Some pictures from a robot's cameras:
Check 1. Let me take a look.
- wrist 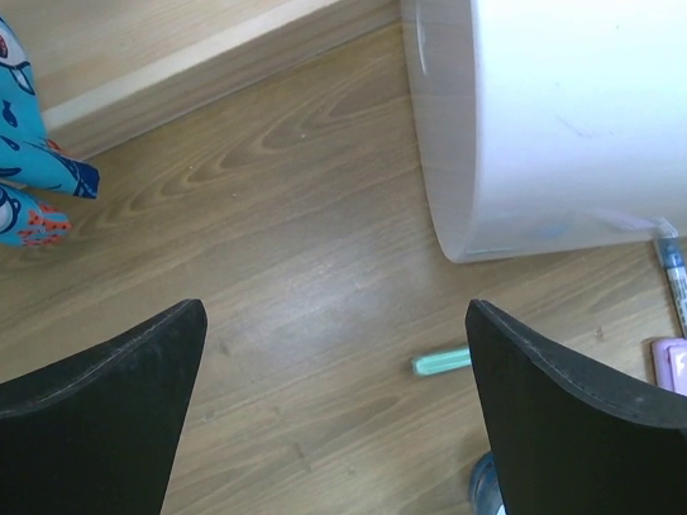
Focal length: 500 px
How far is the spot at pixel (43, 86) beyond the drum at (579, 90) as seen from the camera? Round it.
26 centimeters.
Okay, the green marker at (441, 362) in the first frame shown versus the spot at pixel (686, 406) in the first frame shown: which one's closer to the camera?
The spot at pixel (686, 406) in the first frame shown.
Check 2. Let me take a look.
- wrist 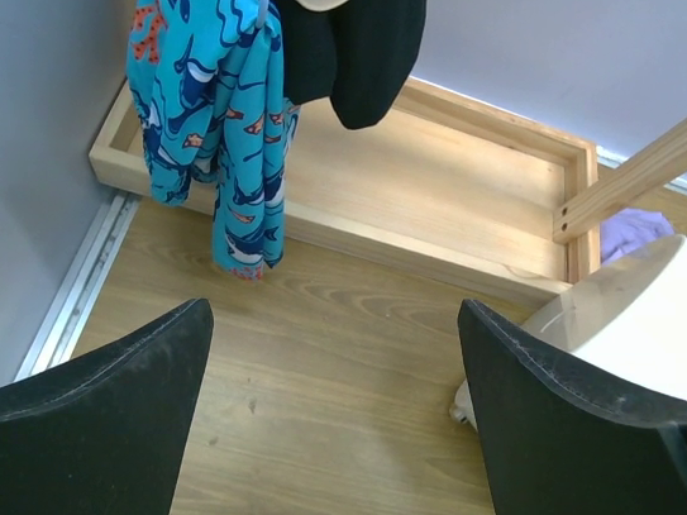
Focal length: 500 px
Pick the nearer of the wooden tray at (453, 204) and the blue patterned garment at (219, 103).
The blue patterned garment.
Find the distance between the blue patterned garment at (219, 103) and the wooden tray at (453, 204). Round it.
41 centimeters.
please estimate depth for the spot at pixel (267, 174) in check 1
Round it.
38 centimeters.
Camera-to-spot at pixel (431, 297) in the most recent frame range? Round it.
57 centimeters.
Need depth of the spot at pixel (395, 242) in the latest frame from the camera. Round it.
52 centimeters.
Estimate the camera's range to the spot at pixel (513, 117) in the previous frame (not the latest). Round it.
14 centimeters.
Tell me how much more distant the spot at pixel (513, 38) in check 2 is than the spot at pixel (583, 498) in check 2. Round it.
53 centimeters.
